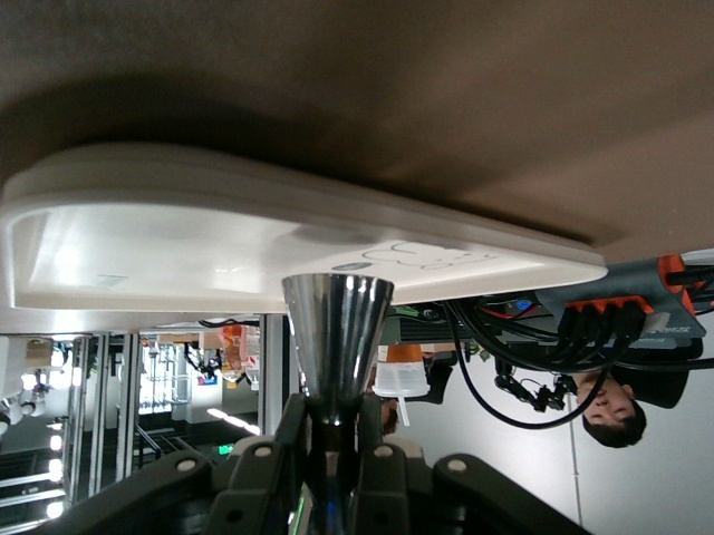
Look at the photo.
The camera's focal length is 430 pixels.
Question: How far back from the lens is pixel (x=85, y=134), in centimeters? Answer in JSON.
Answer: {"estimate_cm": 8.0}

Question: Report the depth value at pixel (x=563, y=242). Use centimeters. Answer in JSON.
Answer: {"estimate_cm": 16.6}

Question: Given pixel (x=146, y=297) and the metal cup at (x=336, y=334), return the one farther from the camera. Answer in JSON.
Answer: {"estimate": "pixel (x=146, y=297)"}

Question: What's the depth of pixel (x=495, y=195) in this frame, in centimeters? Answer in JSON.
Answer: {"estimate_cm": 12.3}

